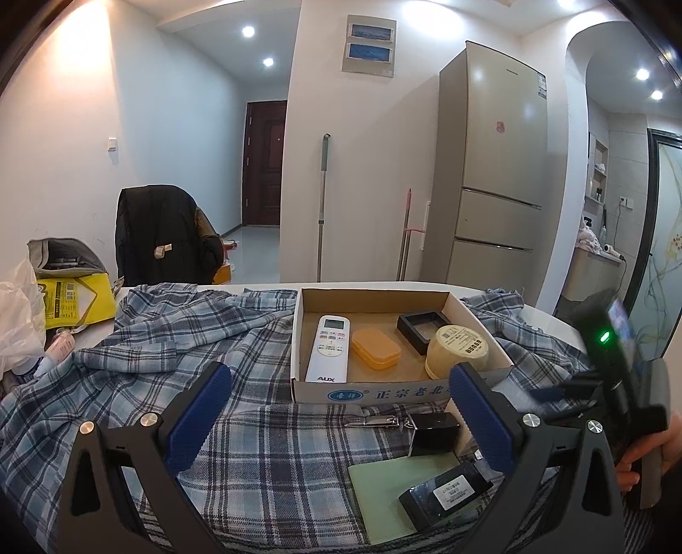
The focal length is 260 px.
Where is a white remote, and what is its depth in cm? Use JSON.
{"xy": [328, 347], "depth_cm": 29.3}
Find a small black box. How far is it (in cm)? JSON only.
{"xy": [435, 428], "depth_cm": 17.8}
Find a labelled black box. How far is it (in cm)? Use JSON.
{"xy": [448, 497], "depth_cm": 12.5}
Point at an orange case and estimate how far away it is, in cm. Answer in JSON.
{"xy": [375, 347], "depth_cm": 29.7}
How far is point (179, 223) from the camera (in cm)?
114.9
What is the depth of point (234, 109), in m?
2.993
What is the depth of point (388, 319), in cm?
38.5
